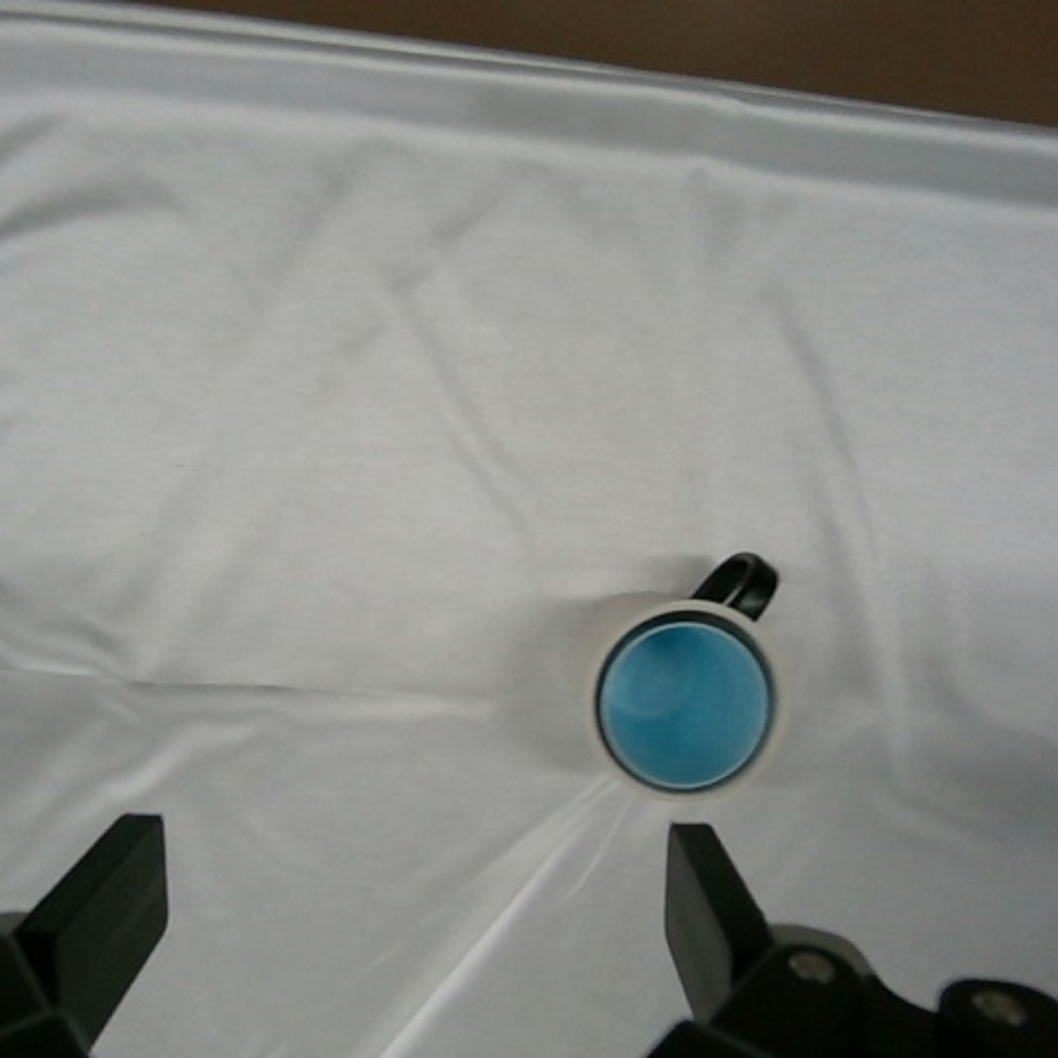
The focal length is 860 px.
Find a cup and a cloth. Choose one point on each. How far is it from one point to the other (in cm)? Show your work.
Cup: pixel (677, 673), depth ≈ 45.3 cm
Cloth: pixel (267, 369), depth ≈ 46.8 cm
Offset in the image plane ≈ 27.5 cm
Depth offset = 46.8 − 45.3 = 1.5 cm
Total distance = √(offset in the image plane² + depth offset²) = √(27.5² + 1.5²) = 27.5 cm
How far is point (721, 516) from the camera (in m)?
0.473
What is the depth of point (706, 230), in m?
0.467
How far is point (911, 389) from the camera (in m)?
0.471
